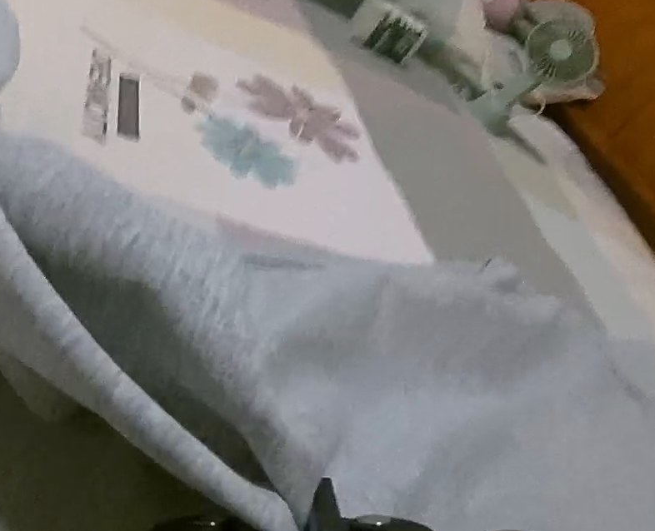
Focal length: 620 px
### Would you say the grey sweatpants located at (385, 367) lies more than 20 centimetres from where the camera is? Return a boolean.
true

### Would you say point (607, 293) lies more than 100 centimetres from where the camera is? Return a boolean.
false

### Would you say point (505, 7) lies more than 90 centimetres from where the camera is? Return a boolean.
true

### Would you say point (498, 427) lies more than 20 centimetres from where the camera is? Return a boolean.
true

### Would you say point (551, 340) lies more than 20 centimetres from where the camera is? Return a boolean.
true

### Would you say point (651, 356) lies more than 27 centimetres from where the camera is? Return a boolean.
true

